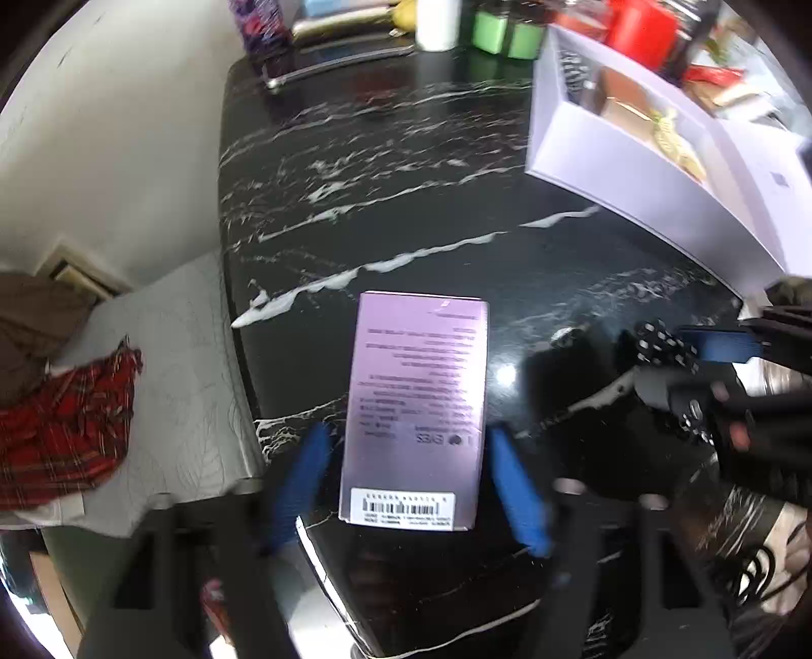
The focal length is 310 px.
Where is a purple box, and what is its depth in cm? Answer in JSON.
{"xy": [412, 451], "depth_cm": 10.5}
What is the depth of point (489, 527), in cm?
11.2
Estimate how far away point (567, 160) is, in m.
0.136
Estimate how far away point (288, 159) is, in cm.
16.1
